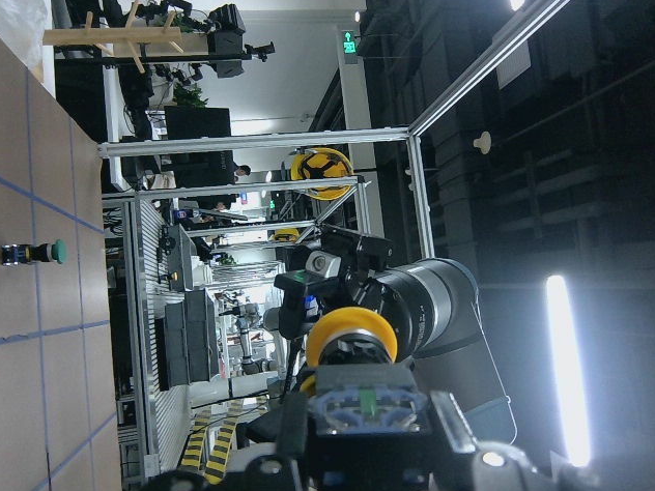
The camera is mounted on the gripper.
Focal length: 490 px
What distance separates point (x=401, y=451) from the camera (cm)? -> Roughly 12.8 cm.
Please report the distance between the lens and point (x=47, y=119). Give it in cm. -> Roughly 95.1 cm.
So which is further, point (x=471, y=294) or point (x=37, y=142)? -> Point (x=37, y=142).
